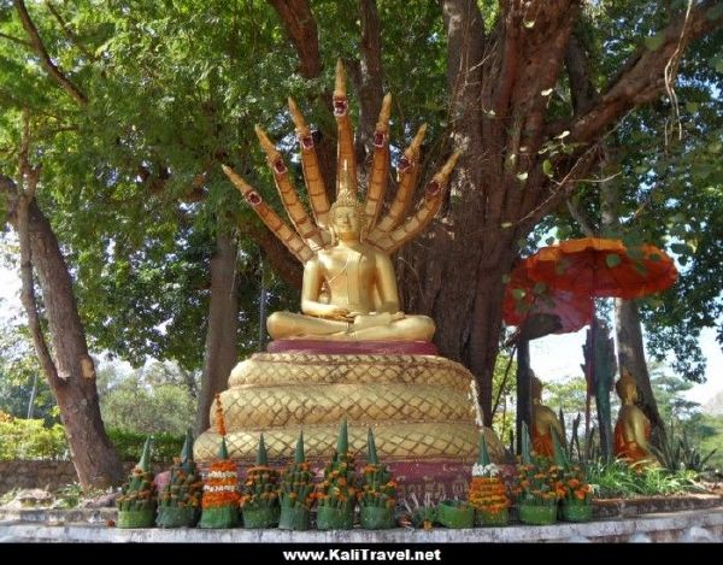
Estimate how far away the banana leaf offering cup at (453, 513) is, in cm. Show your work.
Edge pixels: (436, 514), (474, 514)
Physical span ≈ 19.8 cm
Apparent span = 474 - 436 = 38 px
Focal length ≈ 770 px
Distance = focal length * physical span / apparent span = 770 * 19.8 / 38 = 401.2 cm
